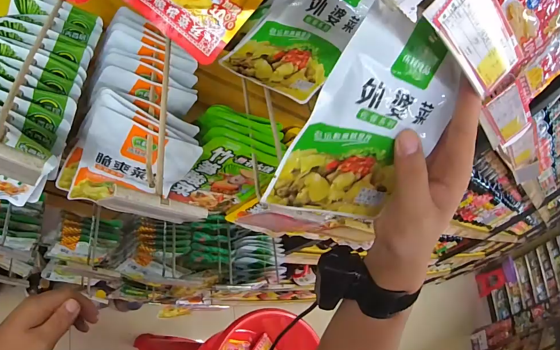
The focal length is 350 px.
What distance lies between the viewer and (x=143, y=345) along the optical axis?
125.0 centimetres

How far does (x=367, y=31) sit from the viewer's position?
6.81 inches

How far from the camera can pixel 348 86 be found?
7.77 inches

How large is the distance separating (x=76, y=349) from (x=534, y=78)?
4.963 ft

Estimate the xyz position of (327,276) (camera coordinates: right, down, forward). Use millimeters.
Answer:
(47, 95, 318)

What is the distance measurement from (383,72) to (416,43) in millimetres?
28

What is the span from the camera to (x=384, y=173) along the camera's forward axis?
0.871ft

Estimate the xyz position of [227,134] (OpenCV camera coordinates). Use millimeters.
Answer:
(-58, -46, 388)

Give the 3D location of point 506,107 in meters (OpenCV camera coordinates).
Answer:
(0.180, -0.043, 0.232)

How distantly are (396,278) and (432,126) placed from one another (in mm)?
132

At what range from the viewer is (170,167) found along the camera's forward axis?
0.351 meters

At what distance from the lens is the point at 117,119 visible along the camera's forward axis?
0.988 feet

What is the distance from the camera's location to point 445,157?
237 mm

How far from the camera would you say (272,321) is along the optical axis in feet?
3.995

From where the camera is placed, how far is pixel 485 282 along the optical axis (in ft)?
21.784

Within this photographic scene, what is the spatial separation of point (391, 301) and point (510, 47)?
0.229 m
